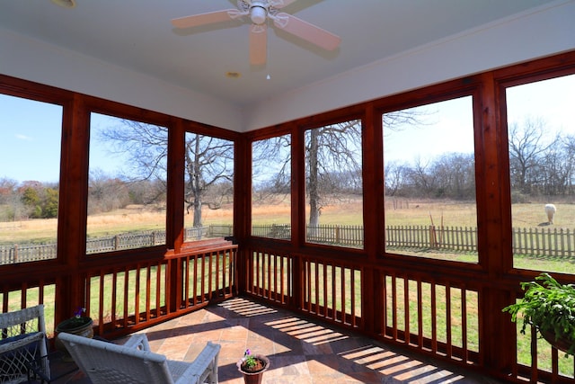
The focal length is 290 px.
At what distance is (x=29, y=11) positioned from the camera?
2.19 meters

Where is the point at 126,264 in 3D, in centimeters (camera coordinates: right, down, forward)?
(-177, 80, 315)

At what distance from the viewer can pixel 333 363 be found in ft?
8.38

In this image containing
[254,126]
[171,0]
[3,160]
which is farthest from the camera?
[254,126]

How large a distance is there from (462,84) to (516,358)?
2.29 m

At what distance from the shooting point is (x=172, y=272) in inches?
141

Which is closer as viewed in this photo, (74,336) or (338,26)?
(74,336)

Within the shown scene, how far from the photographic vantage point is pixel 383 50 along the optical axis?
2.80 meters

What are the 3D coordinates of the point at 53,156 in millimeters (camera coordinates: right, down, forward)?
(-2262, -347, 2783)

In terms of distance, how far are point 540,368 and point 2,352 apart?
368cm

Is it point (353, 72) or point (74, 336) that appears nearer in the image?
point (74, 336)

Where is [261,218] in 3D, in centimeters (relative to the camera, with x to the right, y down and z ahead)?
(-38, 39, 427)

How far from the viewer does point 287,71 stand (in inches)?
128

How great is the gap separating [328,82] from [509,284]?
2.68 m

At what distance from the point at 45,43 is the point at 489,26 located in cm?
389

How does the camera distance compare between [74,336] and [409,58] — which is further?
[409,58]

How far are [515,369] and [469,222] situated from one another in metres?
1.17

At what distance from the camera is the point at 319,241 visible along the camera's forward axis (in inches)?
143

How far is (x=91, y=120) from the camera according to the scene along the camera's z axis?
3000 millimetres

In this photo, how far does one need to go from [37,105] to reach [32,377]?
2285mm

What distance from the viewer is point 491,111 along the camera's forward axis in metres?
2.41

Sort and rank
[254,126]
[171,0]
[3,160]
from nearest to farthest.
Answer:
[171,0] → [3,160] → [254,126]

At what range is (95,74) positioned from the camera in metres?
2.97
